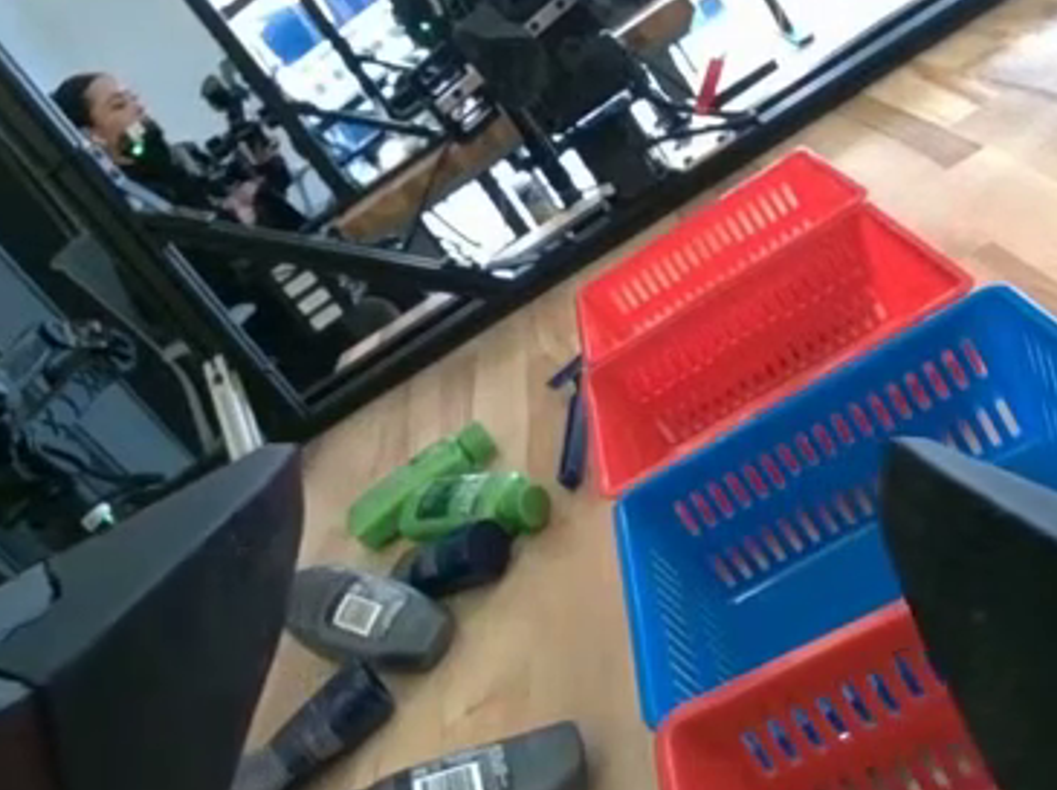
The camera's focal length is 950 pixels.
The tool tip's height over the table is 0.179 meters.
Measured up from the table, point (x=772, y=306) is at 0.037 meters.
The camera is 0.236 meters above the table.
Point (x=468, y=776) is 0.029 meters above the table.
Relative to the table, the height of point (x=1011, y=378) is 0.031 meters.
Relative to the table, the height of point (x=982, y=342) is 0.045 meters.
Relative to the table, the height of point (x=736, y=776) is 0.047 meters.
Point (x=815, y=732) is 0.042 meters above the table.
